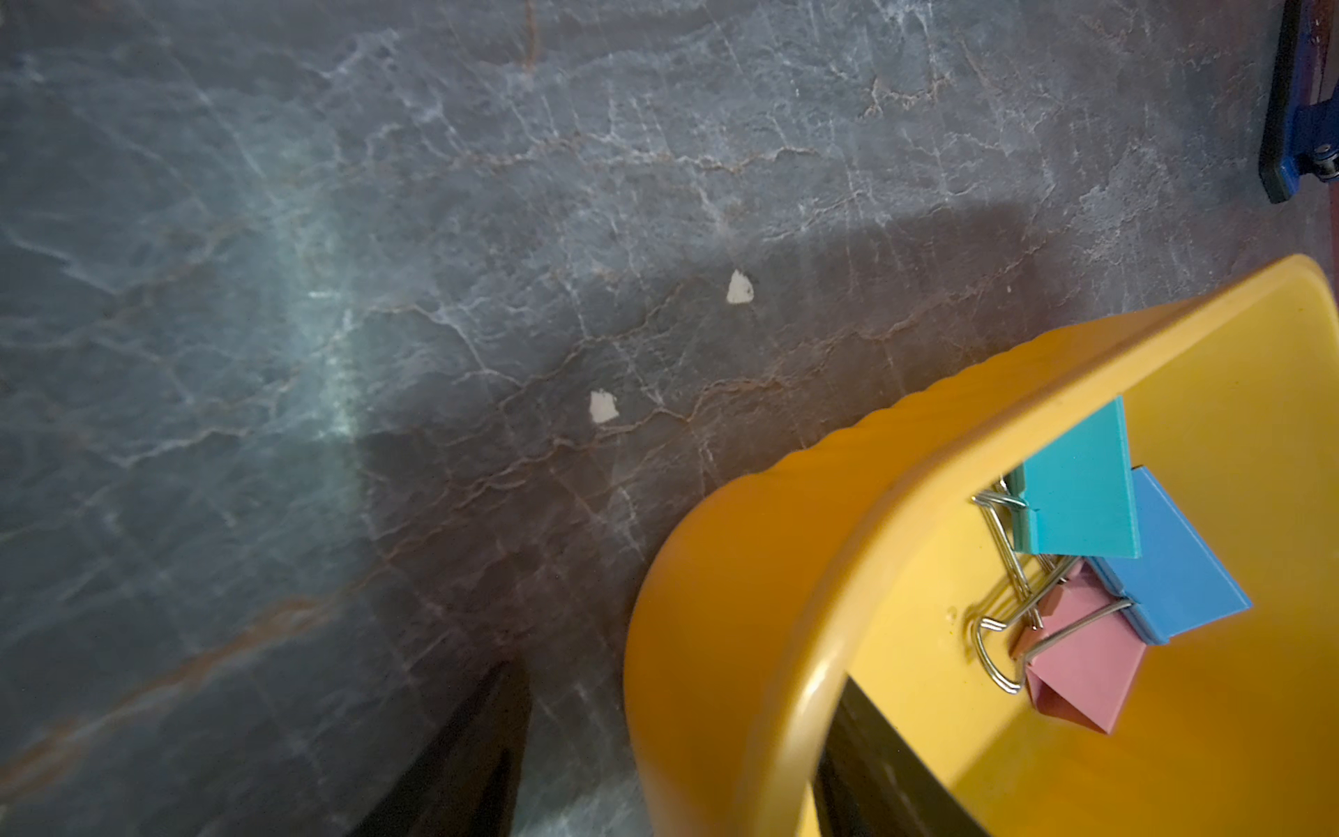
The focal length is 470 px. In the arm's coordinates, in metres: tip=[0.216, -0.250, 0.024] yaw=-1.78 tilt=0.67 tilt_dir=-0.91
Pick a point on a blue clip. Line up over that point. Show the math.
Blue clip: pixel (1183, 591)
Spot straight below the gripper: (652, 665)
Offset right in the image ~ 0.202 m
Offset up in the image ~ -0.009 m (measured parallel to the ground, though from here the point appears above the landing spot)
Image right, in the arm's axes = (cos(yaw), sin(yaw)) = (cos(-1.78), sin(-1.78)) = (-0.208, -0.978)
Image up, in the arm's axes = (-sin(yaw), cos(yaw)) = (0.978, -0.208)
Move = offset right * image right + offset up * image up = 0.202 * (-0.208, -0.978) + (-0.009) * (0.978, -0.208) = (-0.051, -0.196) m
Target = tip + move = (0.216, -0.250) + (-0.051, -0.196) = (0.165, -0.446) m
Distance to move = sqrt((-0.051)**2 + (-0.196)**2) = 0.203 m
Lined up before moving (within 0.02 m)? 0.203 >= 0.02, so no
